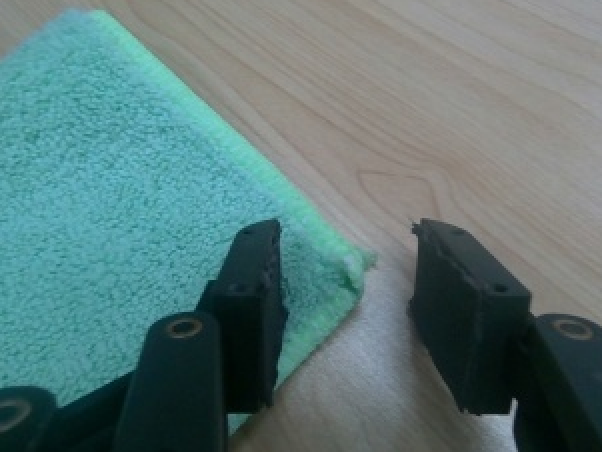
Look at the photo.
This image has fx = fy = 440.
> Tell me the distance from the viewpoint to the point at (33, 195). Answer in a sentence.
I'd estimate 0.110 metres.
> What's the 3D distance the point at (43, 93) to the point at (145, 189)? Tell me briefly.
About 0.052 metres.
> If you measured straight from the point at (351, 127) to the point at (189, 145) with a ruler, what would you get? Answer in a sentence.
The distance is about 0.049 metres.
